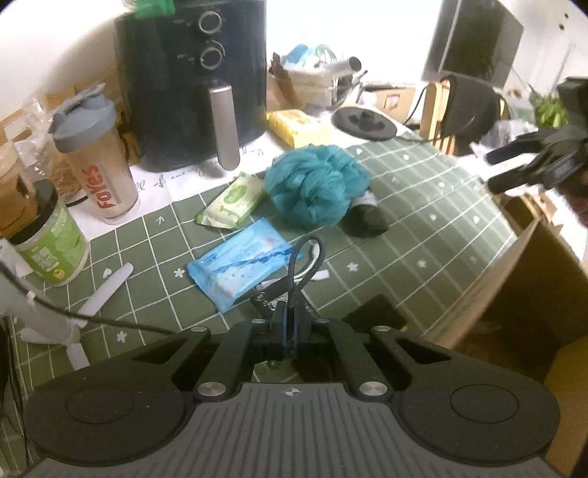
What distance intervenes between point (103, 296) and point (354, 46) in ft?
3.336

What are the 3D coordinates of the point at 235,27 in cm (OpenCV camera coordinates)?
(-7.9, -30.7, 28.7)

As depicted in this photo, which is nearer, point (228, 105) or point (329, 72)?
point (228, 105)

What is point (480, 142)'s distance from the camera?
62.1 centimetres

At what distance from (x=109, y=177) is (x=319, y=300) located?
0.312 metres

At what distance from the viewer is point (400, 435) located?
42 millimetres

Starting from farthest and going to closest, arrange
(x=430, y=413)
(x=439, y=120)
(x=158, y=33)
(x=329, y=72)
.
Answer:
(x=439, y=120) > (x=329, y=72) > (x=158, y=33) > (x=430, y=413)

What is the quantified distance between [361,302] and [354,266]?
0.051m

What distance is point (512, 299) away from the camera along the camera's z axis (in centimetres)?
24.6

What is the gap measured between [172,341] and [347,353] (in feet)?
0.187

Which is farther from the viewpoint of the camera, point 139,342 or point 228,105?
point 228,105

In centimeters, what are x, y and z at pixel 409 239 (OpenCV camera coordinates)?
(17.5, -0.8, 37.9)

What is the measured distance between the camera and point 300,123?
0.485 metres

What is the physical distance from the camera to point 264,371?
256 millimetres

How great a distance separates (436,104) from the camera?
538 mm

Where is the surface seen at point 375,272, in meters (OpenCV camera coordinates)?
(0.108, 0.035, 0.340)

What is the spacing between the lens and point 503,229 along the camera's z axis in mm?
420

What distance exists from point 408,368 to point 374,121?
0.623m

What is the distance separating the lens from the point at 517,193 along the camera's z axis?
57.3cm

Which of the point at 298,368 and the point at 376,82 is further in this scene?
the point at 376,82

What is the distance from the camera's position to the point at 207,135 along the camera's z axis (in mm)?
400

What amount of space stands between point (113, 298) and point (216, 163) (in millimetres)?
281

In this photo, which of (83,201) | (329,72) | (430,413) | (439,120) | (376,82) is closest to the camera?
(430,413)
